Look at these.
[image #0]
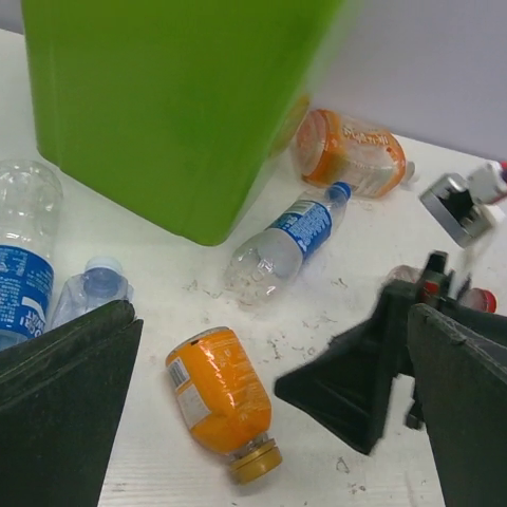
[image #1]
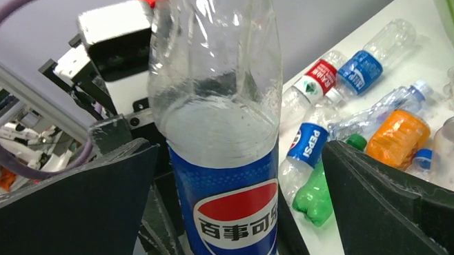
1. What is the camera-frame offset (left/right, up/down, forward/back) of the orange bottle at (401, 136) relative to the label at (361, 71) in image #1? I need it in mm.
1 to the right; 113 down; 150 back
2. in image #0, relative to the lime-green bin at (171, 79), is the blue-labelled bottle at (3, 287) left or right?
left
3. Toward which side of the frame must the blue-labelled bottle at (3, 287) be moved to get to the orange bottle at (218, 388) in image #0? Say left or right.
right
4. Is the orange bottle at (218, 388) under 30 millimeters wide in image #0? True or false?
false
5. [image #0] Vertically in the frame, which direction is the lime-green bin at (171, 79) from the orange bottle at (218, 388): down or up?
up
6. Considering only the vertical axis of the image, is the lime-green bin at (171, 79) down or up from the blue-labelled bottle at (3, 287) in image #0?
up
